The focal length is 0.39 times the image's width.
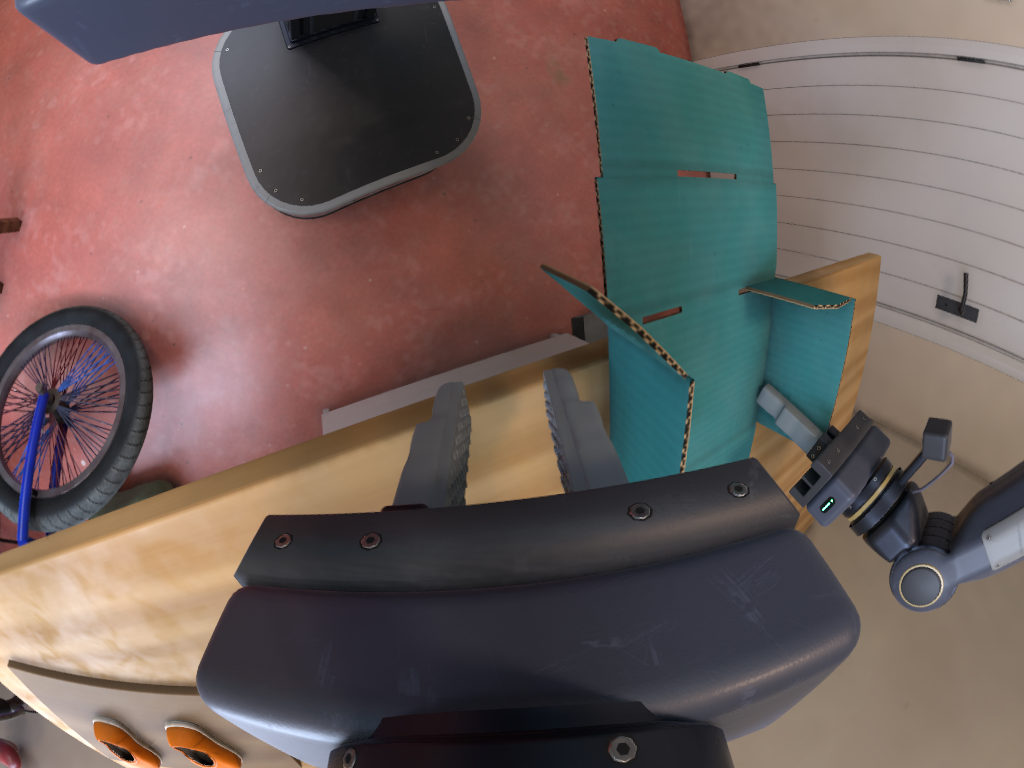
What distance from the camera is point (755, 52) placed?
86.3cm

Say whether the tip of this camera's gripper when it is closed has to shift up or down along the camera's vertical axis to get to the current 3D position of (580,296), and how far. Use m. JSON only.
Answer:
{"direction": "up", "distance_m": 0.045}

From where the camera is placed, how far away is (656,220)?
0.211 m

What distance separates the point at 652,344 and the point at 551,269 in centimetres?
6.4

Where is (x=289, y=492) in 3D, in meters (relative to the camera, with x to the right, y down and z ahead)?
(-0.109, 0.053, 0.173)

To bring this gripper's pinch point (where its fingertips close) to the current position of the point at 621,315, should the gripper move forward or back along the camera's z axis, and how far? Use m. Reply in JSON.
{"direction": "back", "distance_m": 0.022}

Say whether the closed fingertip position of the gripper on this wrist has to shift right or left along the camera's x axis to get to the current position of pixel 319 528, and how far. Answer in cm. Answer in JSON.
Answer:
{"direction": "left", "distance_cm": 3.7}

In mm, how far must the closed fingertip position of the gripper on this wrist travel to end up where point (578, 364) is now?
79

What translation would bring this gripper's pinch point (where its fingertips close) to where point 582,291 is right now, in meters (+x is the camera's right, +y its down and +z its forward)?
(0.030, -0.041, -0.011)

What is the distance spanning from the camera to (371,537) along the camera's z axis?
0.229 feet

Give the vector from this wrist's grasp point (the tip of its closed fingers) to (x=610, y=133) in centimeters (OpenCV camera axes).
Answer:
(5.4, -13.7, 1.6)

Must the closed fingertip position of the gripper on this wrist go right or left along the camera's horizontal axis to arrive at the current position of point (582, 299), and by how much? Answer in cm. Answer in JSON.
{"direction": "right", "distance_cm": 3.6}

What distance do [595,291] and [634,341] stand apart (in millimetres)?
46

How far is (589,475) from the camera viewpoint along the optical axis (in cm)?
9.8

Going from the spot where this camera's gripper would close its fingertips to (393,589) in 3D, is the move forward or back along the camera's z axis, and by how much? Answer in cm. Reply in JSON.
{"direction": "back", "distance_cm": 10.3}

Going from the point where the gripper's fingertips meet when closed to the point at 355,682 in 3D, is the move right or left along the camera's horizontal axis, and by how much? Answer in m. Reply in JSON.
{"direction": "left", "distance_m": 0.019}

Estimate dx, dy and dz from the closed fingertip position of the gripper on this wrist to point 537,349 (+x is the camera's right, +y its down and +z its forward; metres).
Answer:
(0.072, -0.100, 0.939)

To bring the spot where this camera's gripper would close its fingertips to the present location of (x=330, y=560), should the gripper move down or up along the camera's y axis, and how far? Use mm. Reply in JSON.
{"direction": "down", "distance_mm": 28}

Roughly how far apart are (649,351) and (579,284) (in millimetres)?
43

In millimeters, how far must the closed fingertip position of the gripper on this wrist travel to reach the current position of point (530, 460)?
82
